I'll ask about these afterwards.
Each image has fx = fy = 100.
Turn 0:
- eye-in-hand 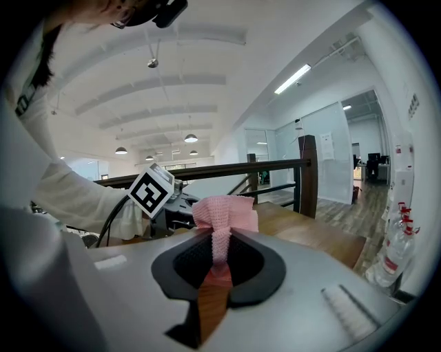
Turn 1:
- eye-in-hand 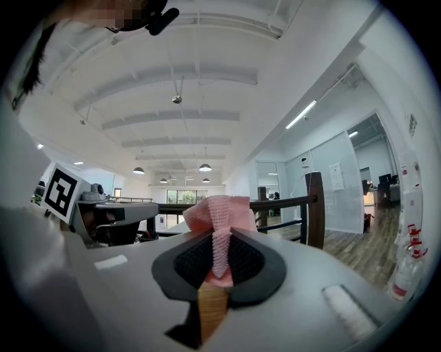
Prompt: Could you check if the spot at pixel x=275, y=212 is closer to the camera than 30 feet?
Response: yes

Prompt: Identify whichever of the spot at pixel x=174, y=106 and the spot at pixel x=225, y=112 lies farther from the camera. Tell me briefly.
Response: Probably the spot at pixel x=225, y=112.

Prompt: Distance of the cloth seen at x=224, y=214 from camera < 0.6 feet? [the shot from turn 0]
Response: yes

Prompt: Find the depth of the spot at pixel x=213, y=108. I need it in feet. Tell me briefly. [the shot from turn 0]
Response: Roughly 13.6 feet from the viewpoint.

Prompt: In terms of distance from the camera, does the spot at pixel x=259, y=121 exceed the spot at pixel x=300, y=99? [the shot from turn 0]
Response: yes

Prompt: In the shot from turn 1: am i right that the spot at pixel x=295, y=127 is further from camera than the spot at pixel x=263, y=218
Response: yes

